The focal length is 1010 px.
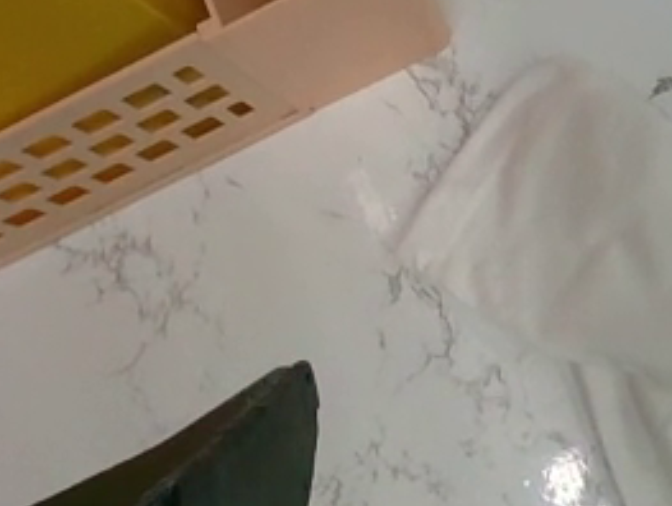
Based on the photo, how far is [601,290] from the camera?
36.7 centimetres

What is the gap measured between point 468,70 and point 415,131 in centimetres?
3.3

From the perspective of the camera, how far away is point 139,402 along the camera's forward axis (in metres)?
0.430

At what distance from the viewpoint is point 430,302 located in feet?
1.292

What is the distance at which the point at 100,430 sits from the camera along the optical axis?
17.09 inches

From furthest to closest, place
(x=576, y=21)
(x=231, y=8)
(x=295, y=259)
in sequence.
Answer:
(x=295, y=259)
(x=576, y=21)
(x=231, y=8)

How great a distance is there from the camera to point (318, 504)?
0.398 meters

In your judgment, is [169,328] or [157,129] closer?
[157,129]

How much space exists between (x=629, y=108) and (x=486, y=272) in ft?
0.274

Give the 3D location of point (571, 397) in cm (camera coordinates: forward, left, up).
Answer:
(36.9, -8.8, -5.5)

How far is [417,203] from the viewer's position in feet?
1.320

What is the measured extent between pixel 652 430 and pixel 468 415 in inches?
2.77

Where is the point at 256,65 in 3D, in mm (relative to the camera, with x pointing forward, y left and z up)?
(369, 27, 67)

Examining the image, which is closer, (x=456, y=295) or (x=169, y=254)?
(x=456, y=295)

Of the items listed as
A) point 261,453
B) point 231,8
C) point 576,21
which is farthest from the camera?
point 576,21

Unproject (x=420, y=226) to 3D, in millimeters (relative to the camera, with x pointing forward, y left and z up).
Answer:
(399, -34, 11)

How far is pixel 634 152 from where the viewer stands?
0.357m

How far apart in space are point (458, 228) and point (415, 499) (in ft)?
0.347

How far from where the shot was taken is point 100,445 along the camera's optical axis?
433 mm

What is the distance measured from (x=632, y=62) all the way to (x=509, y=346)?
0.397 ft

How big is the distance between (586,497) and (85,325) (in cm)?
21.9

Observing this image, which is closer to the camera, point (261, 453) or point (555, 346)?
point (261, 453)

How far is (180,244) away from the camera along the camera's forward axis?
1.427ft
